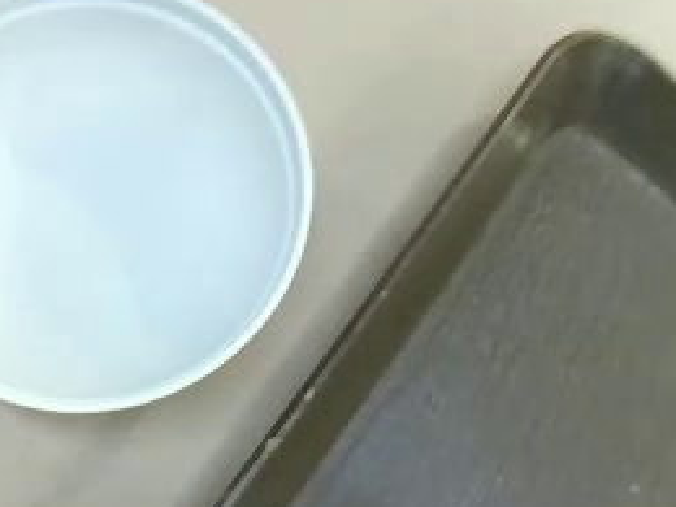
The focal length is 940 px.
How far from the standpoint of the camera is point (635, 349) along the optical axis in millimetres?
292

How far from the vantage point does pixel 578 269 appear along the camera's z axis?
0.294m

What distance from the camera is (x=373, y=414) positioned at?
10.59 inches

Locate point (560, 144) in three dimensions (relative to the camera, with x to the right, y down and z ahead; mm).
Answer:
(73, -36, 304)

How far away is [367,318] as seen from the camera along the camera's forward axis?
0.249 meters

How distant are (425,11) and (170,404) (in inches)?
6.00

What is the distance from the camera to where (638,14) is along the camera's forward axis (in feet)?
1.072

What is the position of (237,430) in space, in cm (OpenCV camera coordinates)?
(-2.8, 5.0, 26.2)

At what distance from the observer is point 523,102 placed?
0.275 metres

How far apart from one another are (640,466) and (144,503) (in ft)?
0.501

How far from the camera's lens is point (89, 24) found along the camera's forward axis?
0.245 m

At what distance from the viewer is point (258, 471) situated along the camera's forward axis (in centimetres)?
23.5

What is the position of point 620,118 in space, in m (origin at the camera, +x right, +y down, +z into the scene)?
(0.094, -0.046, 0.305)

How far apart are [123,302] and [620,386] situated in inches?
6.09

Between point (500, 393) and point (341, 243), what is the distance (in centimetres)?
6.6

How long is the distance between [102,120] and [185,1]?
0.052 meters

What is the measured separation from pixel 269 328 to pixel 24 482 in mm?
82

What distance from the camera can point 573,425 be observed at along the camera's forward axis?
0.922ft
